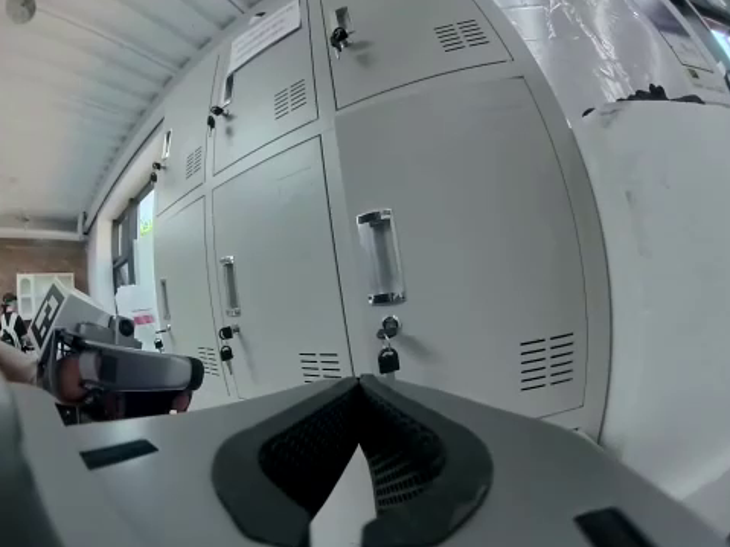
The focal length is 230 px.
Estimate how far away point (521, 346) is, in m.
0.20
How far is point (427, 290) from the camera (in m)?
0.24
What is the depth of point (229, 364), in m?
0.38
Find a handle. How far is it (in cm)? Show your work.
Location: (378, 258)
Edges: (373, 210), (388, 303)
Size in the image = √((388 − 373)² + (303 − 210)²) = 94 px
Real size ≈ 10.6 cm
Distance from the camera = focal length × real size / size in the image = 230 × 10.6 / 94 = 25.9 cm
